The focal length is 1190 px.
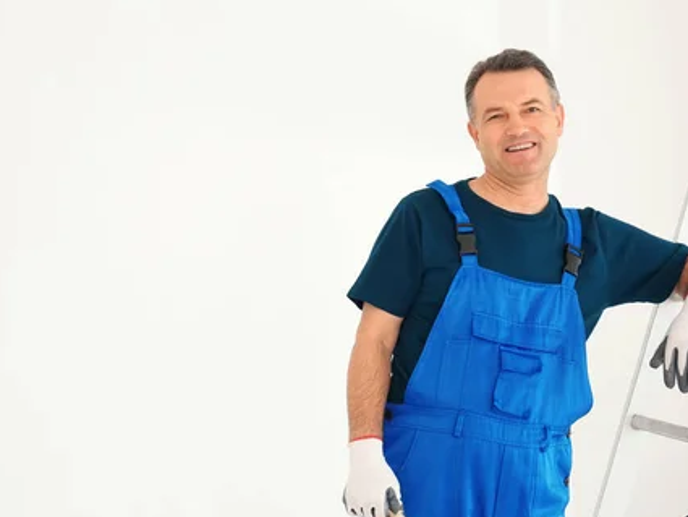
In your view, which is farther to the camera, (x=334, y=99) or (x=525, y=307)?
(x=334, y=99)

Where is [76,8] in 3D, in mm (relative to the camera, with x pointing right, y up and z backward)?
(-655, 612, -2945)

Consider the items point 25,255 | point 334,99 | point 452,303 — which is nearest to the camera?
point 452,303

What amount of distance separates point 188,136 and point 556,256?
1.18m

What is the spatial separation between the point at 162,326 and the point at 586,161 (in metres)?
1.93

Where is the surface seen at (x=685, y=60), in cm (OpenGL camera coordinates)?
(137, 79, -476)

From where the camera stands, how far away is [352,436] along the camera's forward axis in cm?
224

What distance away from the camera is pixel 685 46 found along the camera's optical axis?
15.6ft

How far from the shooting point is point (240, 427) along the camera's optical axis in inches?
129

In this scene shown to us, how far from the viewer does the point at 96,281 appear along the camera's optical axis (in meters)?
2.98

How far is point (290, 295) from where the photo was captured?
3.39 meters

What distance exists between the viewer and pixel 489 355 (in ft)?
7.48

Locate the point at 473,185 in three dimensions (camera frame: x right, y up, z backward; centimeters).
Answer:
(27, 15, -247)

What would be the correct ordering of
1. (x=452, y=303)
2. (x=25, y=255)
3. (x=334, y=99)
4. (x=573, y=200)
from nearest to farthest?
1. (x=452, y=303)
2. (x=25, y=255)
3. (x=334, y=99)
4. (x=573, y=200)

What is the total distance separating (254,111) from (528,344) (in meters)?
1.31

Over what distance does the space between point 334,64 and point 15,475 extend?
4.87 feet

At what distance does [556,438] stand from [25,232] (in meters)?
1.34

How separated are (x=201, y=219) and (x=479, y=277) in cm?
111

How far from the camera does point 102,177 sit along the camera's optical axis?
2.99 metres

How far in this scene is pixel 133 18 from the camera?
120 inches

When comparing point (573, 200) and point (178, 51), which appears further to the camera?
point (573, 200)

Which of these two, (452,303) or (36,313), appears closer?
(452,303)

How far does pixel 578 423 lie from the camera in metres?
4.34
